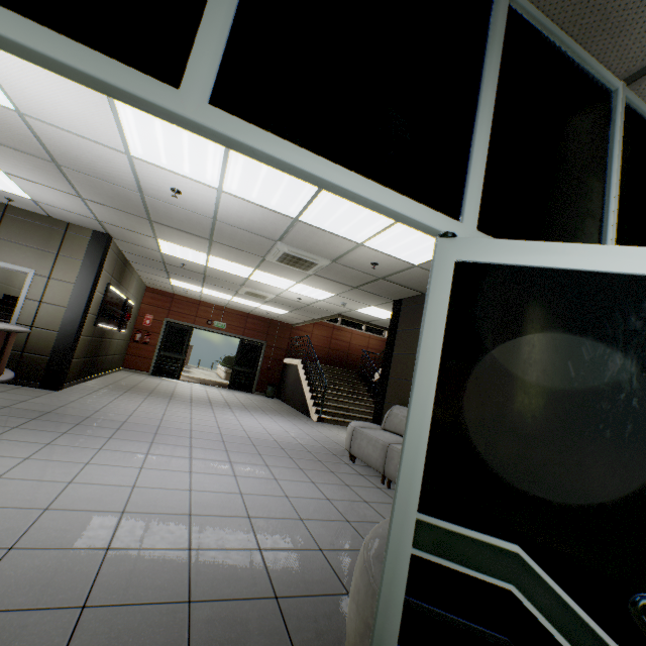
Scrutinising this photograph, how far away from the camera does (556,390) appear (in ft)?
3.49

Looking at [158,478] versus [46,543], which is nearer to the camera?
[46,543]

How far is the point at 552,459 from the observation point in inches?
40.4

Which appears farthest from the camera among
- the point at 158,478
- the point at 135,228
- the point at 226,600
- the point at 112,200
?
the point at 135,228

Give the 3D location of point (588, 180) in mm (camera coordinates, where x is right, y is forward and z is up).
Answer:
(1385, 1682, 744)

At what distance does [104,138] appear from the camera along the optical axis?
3404mm

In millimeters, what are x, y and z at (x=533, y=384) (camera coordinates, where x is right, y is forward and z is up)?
(708, 1087, -205)

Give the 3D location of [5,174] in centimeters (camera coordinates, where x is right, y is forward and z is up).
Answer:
(-478, 487, 224)

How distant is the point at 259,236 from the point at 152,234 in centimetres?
249

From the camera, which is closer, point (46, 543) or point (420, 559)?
point (420, 559)

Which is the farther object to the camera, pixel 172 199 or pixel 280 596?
pixel 172 199

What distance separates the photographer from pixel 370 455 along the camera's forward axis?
5.03 m

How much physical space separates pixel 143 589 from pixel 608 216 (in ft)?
10.5

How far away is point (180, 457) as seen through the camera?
13.2 ft

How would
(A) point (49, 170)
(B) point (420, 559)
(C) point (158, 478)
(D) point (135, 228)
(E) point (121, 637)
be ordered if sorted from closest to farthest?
(B) point (420, 559), (E) point (121, 637), (C) point (158, 478), (A) point (49, 170), (D) point (135, 228)

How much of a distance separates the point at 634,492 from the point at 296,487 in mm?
3478

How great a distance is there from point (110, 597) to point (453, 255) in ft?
7.84

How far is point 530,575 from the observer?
3.20 feet

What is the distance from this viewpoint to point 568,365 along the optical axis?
3.51 feet

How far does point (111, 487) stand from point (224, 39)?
134 inches

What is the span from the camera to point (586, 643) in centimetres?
91

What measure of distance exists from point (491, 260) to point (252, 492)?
3320 mm

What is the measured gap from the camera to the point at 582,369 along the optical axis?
105 cm
